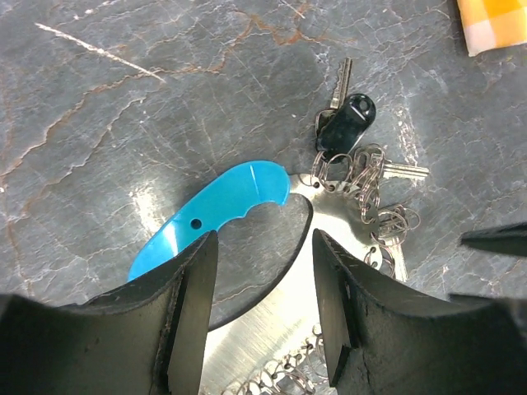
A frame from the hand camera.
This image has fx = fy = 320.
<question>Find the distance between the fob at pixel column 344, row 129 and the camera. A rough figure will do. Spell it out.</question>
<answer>nineteen centimetres</answer>
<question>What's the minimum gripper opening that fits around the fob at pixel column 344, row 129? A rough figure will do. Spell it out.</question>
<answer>two centimetres</answer>
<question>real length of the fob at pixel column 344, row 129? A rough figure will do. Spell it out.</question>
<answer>five centimetres</answer>
